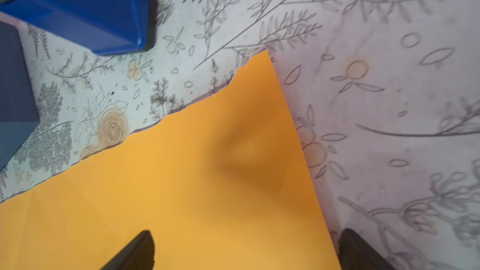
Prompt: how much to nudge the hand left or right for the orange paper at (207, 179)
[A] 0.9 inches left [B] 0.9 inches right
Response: A

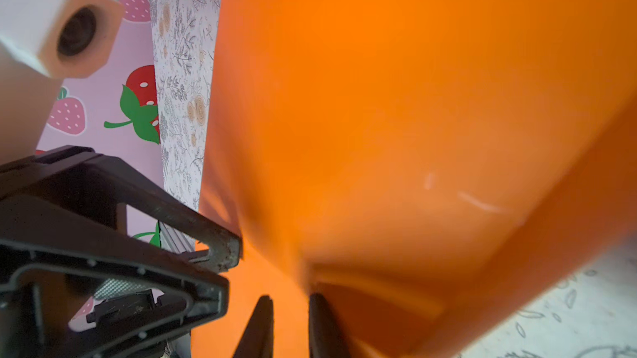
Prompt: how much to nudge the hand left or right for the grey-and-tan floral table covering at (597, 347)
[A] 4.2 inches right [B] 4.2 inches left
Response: A

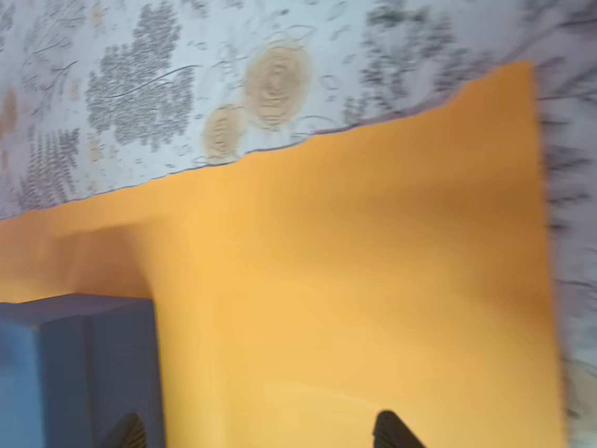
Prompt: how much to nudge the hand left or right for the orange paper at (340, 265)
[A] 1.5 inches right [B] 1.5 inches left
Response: A

